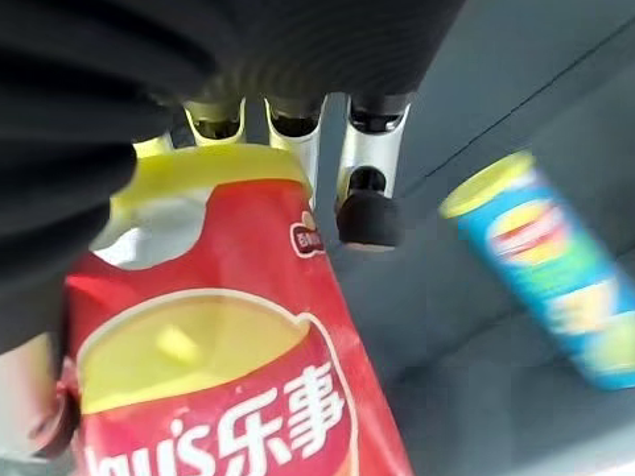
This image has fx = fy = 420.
point x=34, y=352 camera range	0.070 m.
sensor-to-point x=557, y=149 distance	0.483 m.
distant one of point x=357, y=425, point x=1, y=315	Point x=357, y=425.
point x=511, y=173 camera distance	0.335 m.
measured depth of point x=36, y=336	0.069 m.
